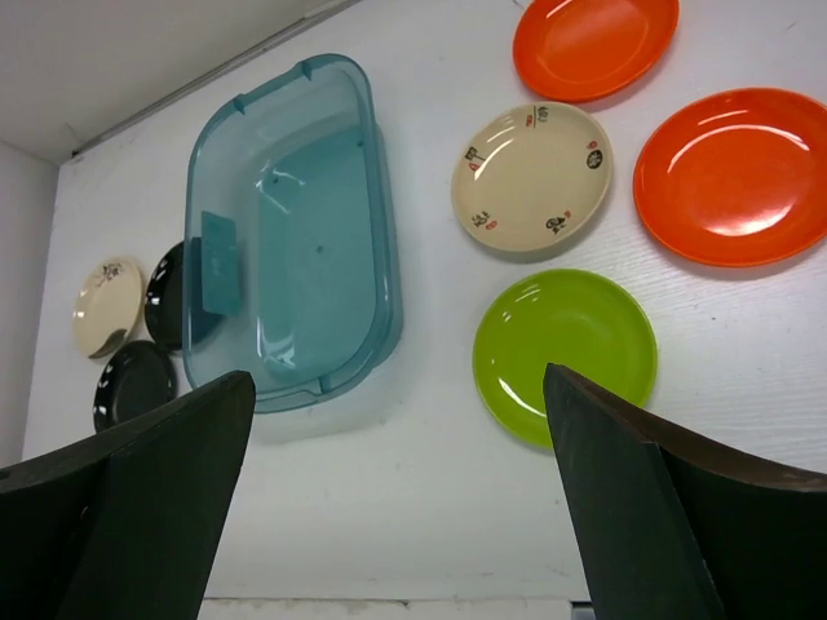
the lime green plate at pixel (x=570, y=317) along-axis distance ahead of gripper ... 20 centimetres.
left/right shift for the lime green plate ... 14 centimetres to the right.
